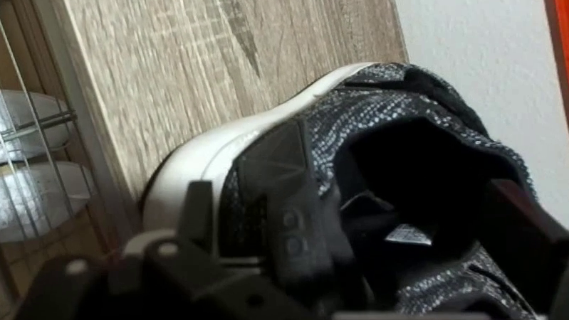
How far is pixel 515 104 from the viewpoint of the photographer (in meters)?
0.862

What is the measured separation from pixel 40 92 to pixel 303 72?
2.126 feet

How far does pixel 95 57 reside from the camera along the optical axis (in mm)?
223

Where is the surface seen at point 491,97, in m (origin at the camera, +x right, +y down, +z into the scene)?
(0.335, -0.102, 0.874)

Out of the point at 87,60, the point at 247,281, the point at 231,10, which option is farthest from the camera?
the point at 231,10

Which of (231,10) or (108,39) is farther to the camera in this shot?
(231,10)

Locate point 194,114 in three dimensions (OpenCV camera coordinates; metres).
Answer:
(-0.046, -0.023, 0.266)

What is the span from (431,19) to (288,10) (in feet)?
1.926

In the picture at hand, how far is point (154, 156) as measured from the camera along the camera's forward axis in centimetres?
24.3

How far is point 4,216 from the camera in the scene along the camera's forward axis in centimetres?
70.0

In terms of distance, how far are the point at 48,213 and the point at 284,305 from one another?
0.753m

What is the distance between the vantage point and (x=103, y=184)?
241 millimetres

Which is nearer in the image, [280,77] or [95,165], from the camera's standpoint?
[95,165]

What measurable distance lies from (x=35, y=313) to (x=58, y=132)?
0.759 meters

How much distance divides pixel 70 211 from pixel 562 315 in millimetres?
801

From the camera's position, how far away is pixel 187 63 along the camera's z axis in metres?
0.264

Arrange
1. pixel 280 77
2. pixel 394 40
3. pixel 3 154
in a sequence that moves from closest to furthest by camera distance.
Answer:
pixel 280 77 < pixel 394 40 < pixel 3 154

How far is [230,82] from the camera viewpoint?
0.944 feet

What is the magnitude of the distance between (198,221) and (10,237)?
27.93 inches

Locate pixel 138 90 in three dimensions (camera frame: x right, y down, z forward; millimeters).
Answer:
(-68, -32, 239)

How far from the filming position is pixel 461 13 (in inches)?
32.67

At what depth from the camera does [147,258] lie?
4.41 inches

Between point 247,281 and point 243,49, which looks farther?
point 243,49
